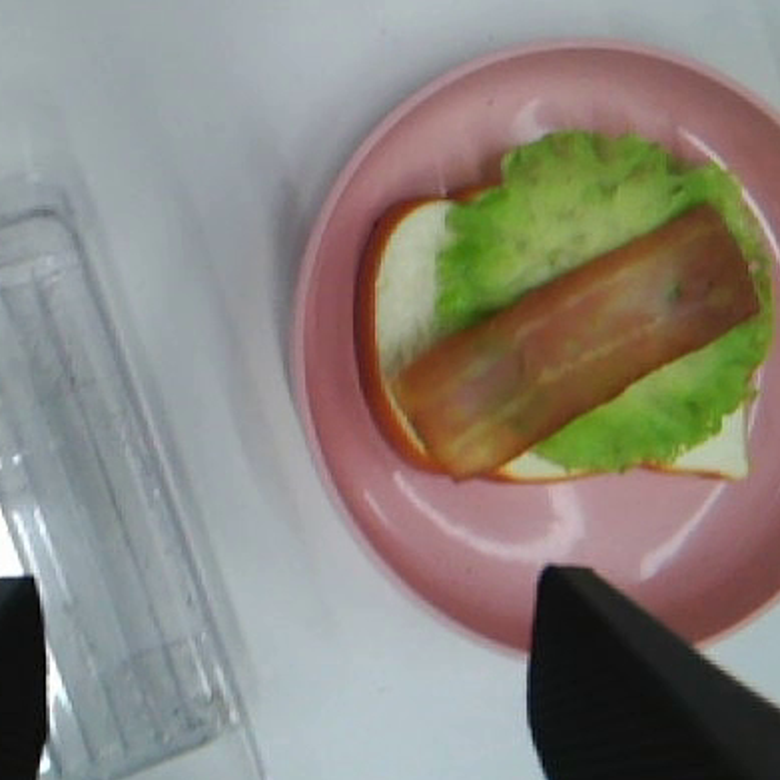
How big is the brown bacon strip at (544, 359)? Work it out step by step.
Real size ≈ 12.4 cm
Endpoints: (419, 433), (737, 246)
Size in pixels = √((737 − 419)² + (433 − 246)²) = 369 px
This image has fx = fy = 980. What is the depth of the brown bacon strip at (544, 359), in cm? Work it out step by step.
Distance from the camera = focal length × real size / size in pixels = 980 × 12.4 / 369 = 32.9 cm
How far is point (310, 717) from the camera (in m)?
0.337
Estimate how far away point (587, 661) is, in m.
0.102
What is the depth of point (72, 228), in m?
0.321
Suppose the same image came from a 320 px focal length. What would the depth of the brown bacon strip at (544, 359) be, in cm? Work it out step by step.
Distance from the camera = focal length × real size / size in pixels = 320 × 12.4 / 369 = 10.8 cm
